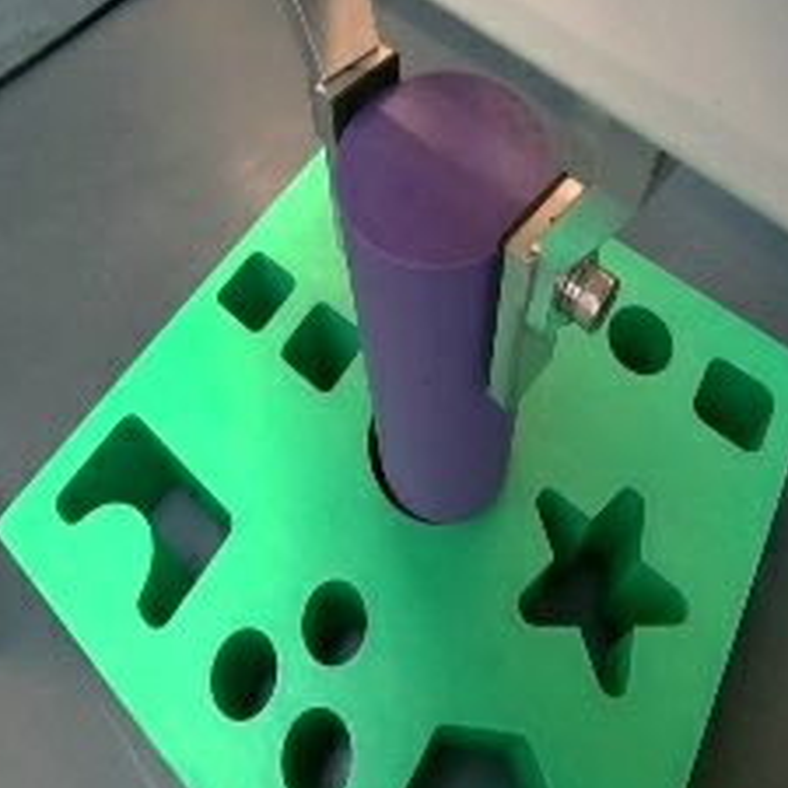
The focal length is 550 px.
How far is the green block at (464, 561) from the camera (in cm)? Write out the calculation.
True span ≈ 24.9 cm
Edges: (76, 436), (729, 647)
Span in pixels = √((729 - 76)² + (647 - 436)²) = 686 px
Distance = focal length × true span / span in pixels = 550 × 24.9 / 686 = 20.0 cm
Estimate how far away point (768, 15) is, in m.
0.06
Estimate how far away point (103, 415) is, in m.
0.22
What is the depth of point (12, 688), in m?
0.23
